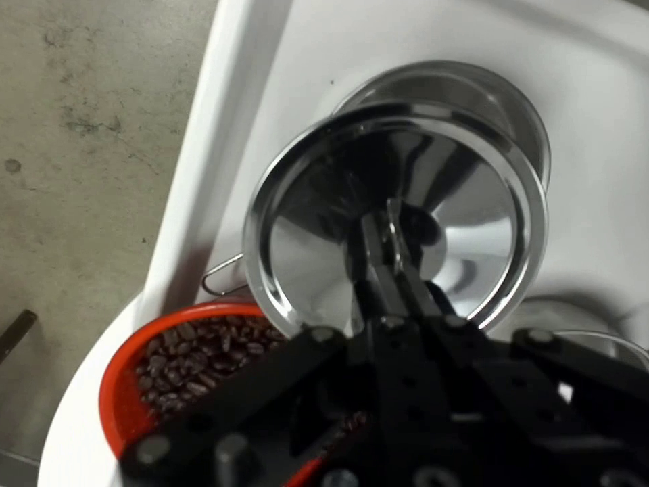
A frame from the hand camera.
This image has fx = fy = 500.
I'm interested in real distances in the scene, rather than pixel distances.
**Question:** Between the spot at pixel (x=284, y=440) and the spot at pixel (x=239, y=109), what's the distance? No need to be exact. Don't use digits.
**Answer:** sixteen centimetres

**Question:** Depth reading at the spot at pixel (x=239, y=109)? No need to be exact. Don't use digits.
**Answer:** twenty-three centimetres

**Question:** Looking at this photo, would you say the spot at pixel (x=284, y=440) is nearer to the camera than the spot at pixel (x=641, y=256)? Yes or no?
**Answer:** yes

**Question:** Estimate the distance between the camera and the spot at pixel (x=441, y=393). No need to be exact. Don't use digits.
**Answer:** ten centimetres

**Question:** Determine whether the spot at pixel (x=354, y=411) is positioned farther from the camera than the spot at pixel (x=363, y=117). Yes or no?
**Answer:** no

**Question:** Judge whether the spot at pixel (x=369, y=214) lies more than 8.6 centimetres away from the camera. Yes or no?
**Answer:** yes

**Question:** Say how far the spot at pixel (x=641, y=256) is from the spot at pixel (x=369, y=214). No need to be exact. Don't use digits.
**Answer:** fifteen centimetres

